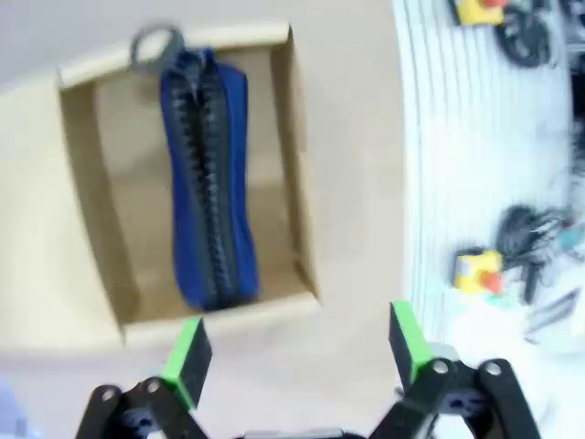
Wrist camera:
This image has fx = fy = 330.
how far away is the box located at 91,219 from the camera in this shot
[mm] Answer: 241 mm
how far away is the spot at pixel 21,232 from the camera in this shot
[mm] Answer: 209 mm
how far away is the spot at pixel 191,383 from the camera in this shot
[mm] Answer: 109 mm
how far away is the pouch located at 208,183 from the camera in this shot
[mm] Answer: 217 mm
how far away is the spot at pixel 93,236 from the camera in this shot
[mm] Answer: 240 mm
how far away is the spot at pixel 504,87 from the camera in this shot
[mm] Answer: 526 mm
